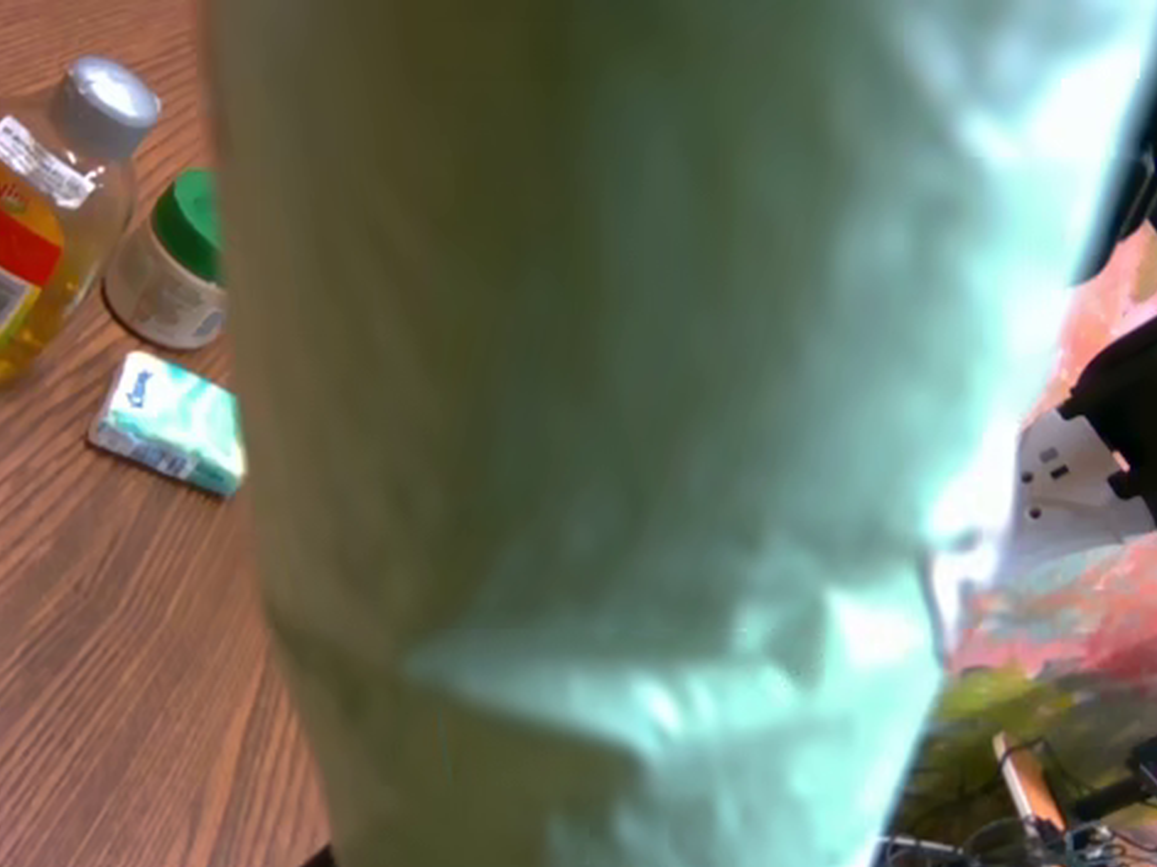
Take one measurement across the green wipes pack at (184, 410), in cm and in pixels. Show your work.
Physical size ≈ 5.3 cm
Endpoints: (159, 469), (199, 377)
Size in pixels = sqrt((199 - 159)^2 + (469 - 377)^2) = 100 px
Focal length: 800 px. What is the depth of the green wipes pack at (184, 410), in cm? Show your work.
Depth = focal length * physical size / size in pixels = 800 * 5.3 / 100 = 42.4 cm
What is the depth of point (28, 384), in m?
0.38
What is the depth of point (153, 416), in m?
0.39
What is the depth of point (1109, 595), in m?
1.23
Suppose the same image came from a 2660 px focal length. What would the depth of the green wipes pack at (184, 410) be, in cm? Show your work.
Depth = focal length * physical size / size in pixels = 2660 * 5.3 / 100 = 141.0 cm
